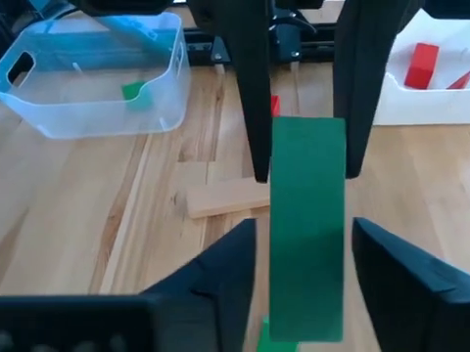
Is the separation between the plain light wooden block located at (237, 195) and the tool tip below 40 centimeters? Format: JSON Answer: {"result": true}
Estimate the distance from the fingertips to the red block located at (420, 72). [cm] No need to be exact. Format: JSON Answer: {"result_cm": 38}
Along the viewing direction, how far away is the green block located at (306, 226)? [cm] No need to be exact. Format: JSON Answer: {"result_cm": 10}
